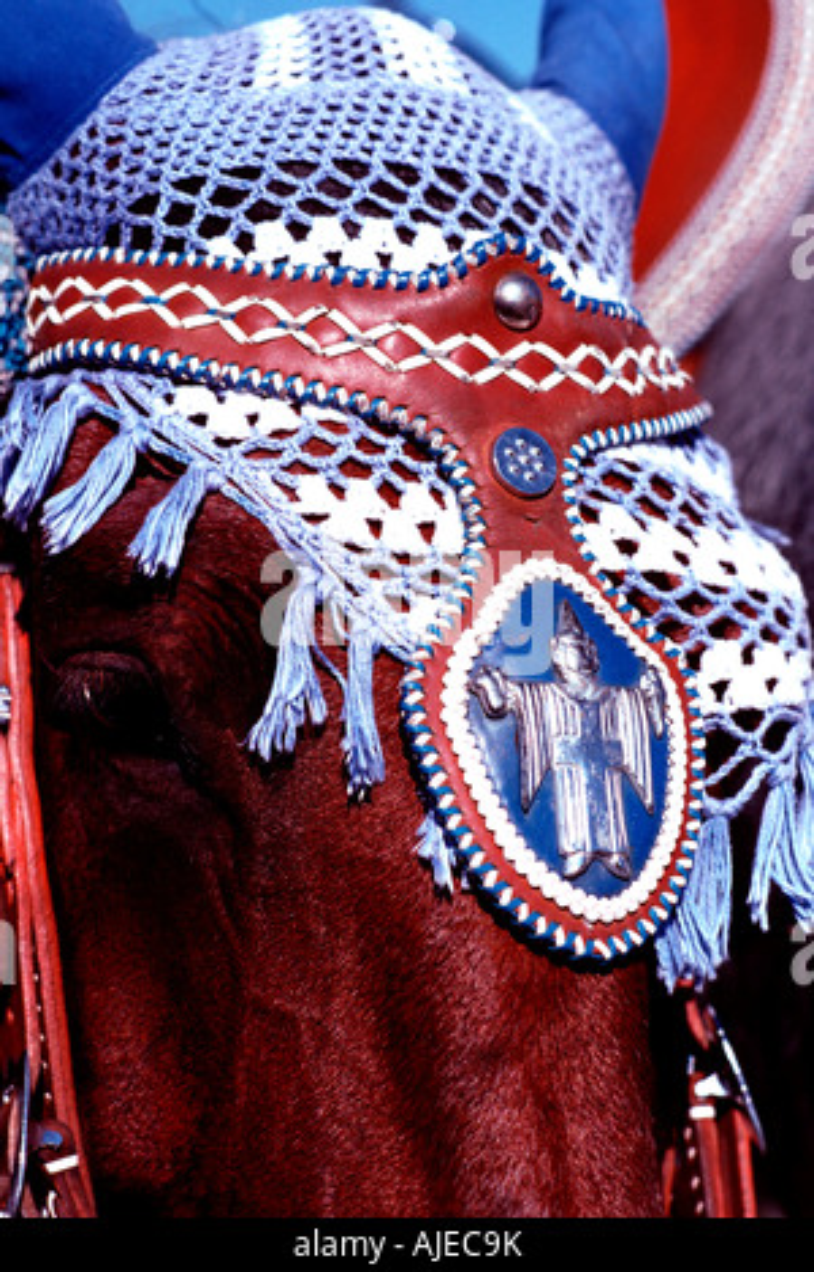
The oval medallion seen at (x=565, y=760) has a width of 12.9 cm.
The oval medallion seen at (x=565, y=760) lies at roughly 107.5 cm from the camera.
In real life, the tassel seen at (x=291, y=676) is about 9.0 cm long.
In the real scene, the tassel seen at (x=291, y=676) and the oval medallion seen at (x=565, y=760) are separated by 13.4 cm, point to point.
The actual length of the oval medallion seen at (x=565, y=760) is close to 19.0 cm.
